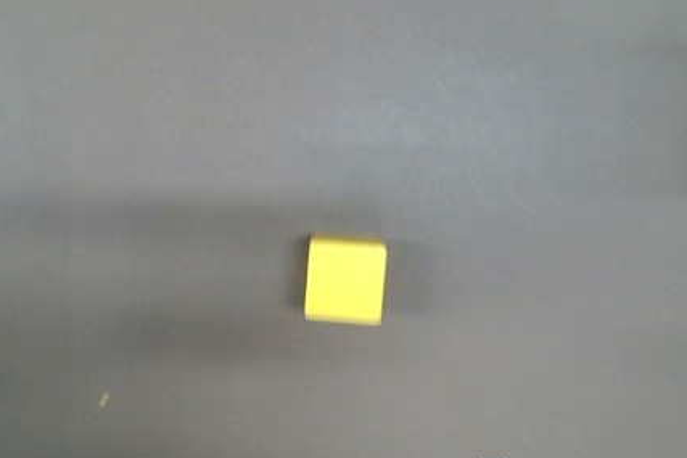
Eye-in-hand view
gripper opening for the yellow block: 2 inches.
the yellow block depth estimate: 16 inches.
